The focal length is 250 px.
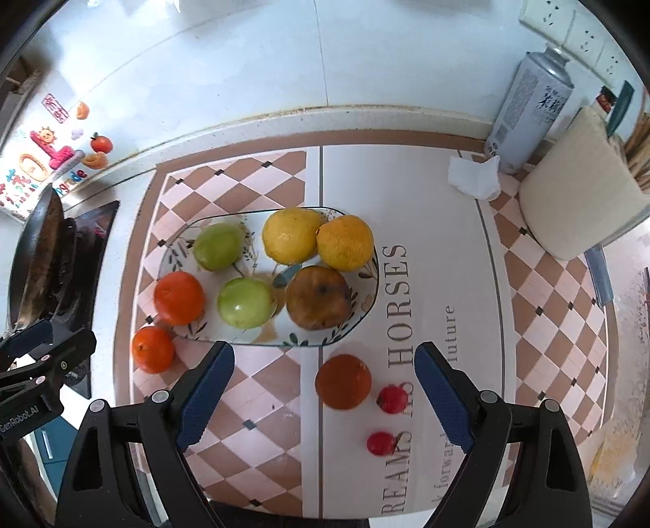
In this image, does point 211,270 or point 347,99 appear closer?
point 211,270

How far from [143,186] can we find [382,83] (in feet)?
1.526

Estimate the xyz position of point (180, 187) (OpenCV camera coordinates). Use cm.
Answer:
(-24.6, -15.0, 36.2)

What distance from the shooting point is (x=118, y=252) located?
342mm

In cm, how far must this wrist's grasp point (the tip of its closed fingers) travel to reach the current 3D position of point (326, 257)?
12.3

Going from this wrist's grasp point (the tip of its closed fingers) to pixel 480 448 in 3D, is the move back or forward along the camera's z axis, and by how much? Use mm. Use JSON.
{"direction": "back", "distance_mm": 81}

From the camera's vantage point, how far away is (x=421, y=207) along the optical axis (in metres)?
0.308

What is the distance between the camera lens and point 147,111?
27.0 centimetres

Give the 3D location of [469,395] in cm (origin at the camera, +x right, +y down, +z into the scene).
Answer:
(5.2, 4.3, 7.1)

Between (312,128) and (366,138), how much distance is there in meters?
0.088

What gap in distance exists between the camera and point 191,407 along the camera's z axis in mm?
70

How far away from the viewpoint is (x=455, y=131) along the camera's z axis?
33.6cm

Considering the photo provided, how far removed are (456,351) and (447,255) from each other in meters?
0.118

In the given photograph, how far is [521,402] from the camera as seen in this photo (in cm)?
21.7

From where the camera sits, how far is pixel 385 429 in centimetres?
23.4

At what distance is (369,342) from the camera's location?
0.266 metres

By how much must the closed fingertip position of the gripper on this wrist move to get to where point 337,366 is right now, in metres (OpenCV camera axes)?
(0.012, 0.048, 0.093)

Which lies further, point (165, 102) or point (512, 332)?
point (165, 102)

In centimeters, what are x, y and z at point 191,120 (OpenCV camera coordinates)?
(-22.0, -26.0, 31.8)

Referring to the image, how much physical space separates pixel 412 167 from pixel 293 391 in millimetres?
340

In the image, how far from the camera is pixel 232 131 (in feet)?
1.141

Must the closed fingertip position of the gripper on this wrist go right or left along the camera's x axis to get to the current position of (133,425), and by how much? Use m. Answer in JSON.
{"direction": "left", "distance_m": 0.066}

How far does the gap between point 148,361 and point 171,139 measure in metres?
0.378

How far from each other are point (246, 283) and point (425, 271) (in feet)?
0.664
